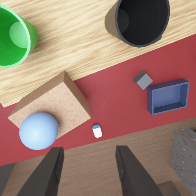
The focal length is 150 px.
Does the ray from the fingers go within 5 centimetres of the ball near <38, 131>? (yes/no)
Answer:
No
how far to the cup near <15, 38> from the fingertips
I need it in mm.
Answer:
255 millimetres, roughly.
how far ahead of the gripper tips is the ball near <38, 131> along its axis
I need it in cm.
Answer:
8.5 centimetres.
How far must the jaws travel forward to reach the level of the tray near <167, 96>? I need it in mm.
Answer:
I'd say 243 millimetres.
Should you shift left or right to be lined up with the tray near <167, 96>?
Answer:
Right, as far as I can tell.
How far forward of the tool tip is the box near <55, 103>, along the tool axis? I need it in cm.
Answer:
Looks like 13.9 centimetres.
